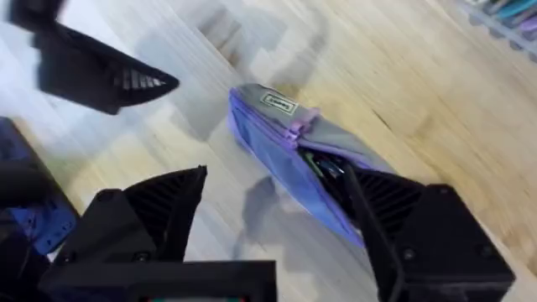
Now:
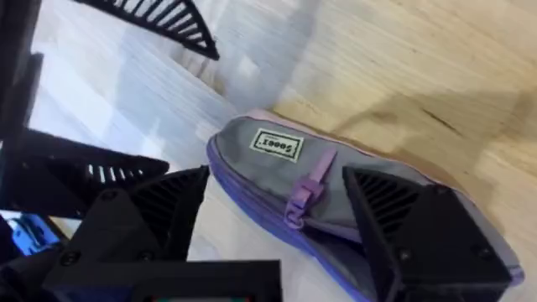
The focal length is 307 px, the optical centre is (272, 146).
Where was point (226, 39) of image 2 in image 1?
[248, 28]
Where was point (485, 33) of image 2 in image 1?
[416, 73]
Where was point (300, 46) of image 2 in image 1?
[302, 49]
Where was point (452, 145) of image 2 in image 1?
[385, 136]
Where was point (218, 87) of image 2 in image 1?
[232, 60]
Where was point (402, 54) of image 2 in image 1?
[367, 72]
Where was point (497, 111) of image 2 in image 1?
[415, 120]
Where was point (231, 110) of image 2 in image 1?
[238, 79]
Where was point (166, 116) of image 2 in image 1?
[181, 72]
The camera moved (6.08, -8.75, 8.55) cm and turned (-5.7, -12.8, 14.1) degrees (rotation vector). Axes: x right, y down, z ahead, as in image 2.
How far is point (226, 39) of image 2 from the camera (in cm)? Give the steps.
Match in image 1: (248, 28)
Lens distortion: small
With the camera's turn undone = (248, 28) rotated by (5.7, 12.8, -14.1) degrees = (283, -7)
Disparity in x = 283 - 226 = 57 px
Pixels from centre = 283 - 272 = 11 px
Depth = (focal length * move right - pixels from centre * move ahead) / disparity = (307 * 6.08 - 11 * 8.55) / 57 = (1866.56 - 94.05) / 57 = 1772.51 / 57 = 31.1 cm
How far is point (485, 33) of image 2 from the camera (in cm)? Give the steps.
Match in image 1: (416, 73)
Lens distortion: small
With the camera's turn undone = (416, 73) rotated by (5.7, 12.8, -14.1) degrees = (486, -22)
Disparity in y = -22 - 33 = -55 px
Pixels from centre = -22 - 146 = -168 px
Depth = (focal length * move down - pixels from centre * move ahead) / disparity = (307 * (-8.75) - (-168) * 8.55) / (-55) = (-2686.25 - (-1436.4)) / (-55) = -1249.85 / (-55) = 22.7 cm
